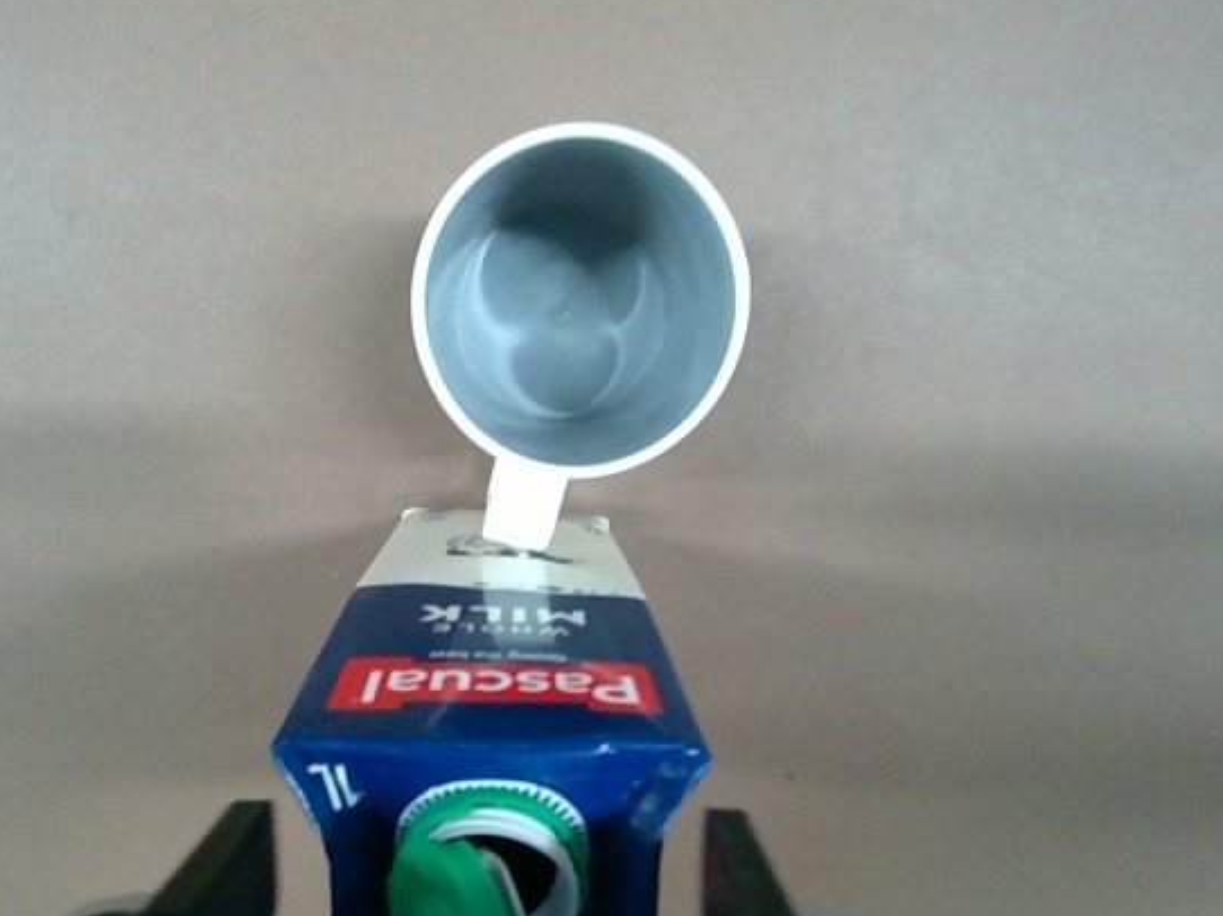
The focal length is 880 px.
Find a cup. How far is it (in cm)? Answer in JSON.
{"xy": [578, 278], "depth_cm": 29.0}
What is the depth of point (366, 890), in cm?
12.9
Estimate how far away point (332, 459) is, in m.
0.309
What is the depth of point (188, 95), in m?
0.282
